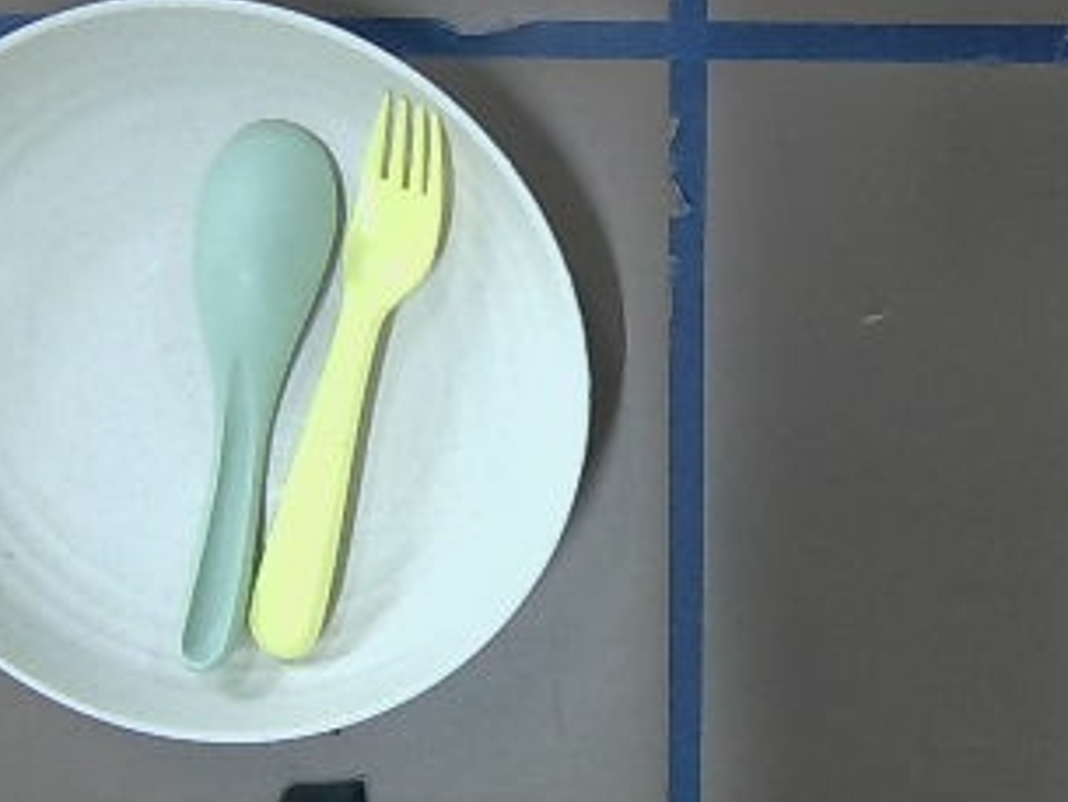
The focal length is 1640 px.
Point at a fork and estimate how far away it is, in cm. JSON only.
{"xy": [348, 432], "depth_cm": 44.3}
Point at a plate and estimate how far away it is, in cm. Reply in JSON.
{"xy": [15, 393], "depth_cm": 44.8}
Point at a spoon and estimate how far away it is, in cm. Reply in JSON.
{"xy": [246, 355], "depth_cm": 43.6}
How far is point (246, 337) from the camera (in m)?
0.434
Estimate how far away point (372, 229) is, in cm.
43.4
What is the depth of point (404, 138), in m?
0.423
